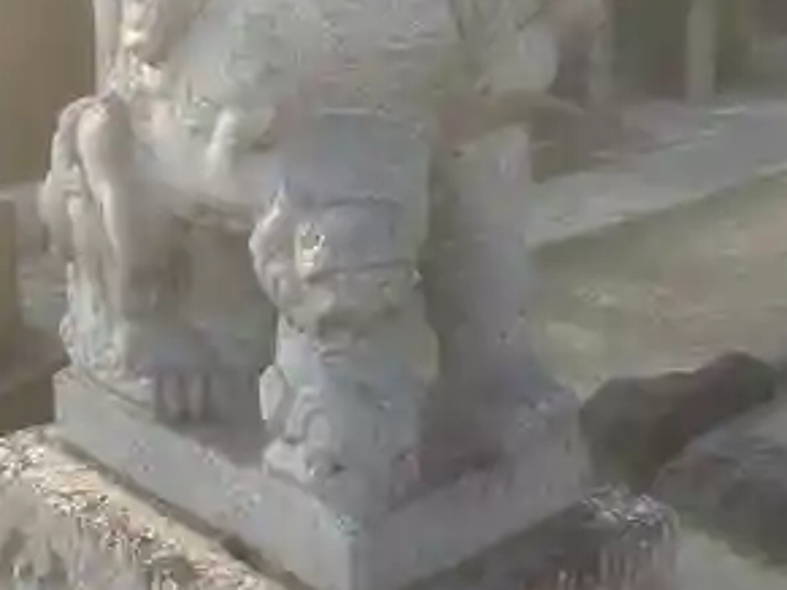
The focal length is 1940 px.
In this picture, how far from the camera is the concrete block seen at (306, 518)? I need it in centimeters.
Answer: Approximately 174.1 cm.
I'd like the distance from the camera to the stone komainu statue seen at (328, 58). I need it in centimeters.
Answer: Approximately 175.2 cm.
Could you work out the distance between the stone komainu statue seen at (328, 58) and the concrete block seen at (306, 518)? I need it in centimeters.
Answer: Approximately 41.4 cm.
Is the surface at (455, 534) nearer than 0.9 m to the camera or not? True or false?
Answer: False.
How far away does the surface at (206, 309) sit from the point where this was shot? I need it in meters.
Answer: Approximately 1.956 m.
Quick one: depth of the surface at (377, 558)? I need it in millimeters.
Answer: Approximately 1731 mm.
